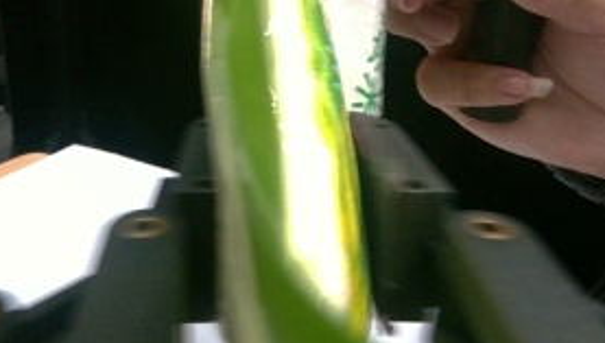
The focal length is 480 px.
Please report the distance between the lens and the bag @ column 271, row 95. (in inches) Just the number.
2.9
How far away does pixel column 134, row 7 sit from the point where this was shot in inches? Just the number.
46.4
How far back from the lens is pixel column 188, row 213 in inches? Just the number.
3.2
Depth of pixel column 156, row 7 from the viewer in inches? Just the number.
45.3
Need to know how much deeper pixel column 79, row 125 is than pixel column 437, row 300. (in inches) Just the number.
52.6
Need to know the nearer one: pixel column 313, row 195 or pixel column 27, row 95.
pixel column 313, row 195
